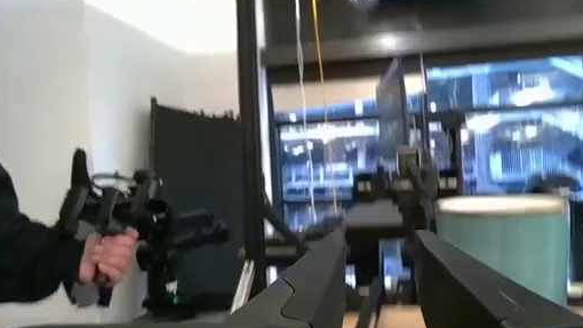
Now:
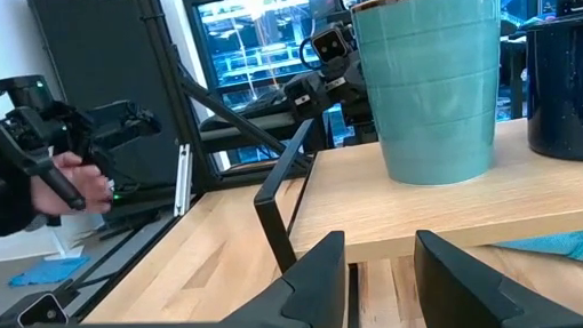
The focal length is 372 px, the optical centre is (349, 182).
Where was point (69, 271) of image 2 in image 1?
out of view
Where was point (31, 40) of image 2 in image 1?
[141, 142]
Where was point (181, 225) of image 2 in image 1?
out of view
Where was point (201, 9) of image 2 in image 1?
[281, 128]
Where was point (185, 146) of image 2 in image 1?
[250, 263]
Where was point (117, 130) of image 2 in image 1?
[192, 236]
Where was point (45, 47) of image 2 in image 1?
[149, 148]
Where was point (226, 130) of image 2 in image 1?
[287, 249]
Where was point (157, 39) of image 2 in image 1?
[249, 169]
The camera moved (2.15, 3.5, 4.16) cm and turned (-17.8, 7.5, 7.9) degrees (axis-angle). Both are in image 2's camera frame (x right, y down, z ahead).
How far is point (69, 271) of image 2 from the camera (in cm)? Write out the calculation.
Same point in image 1: out of view, so can't triangulate
Depth by eye: about 233.0 cm
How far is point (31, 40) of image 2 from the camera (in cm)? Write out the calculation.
Same point in image 1: (141, 142)
Lens distortion: small
With the camera's turn undone = (141, 142) rotated by (17.8, -7.5, -7.9) degrees = (38, 47)
Parallax in x = 38 - 31 = 7 px, too small to triangulate
Depth by eye: about 253.0 cm
